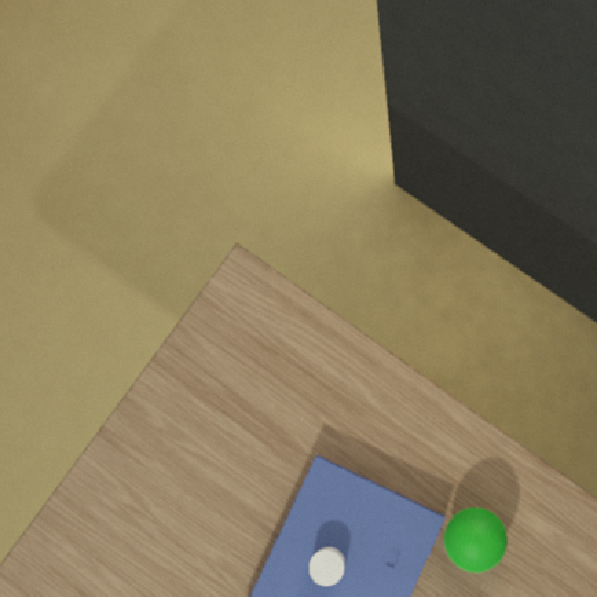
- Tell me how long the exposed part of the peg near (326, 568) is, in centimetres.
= 2.7
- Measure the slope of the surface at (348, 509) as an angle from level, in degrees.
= 0
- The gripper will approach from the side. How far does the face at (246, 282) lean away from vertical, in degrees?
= 90
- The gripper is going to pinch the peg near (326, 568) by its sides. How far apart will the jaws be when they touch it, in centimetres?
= 3.6
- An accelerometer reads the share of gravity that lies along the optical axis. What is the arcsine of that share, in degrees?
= 81
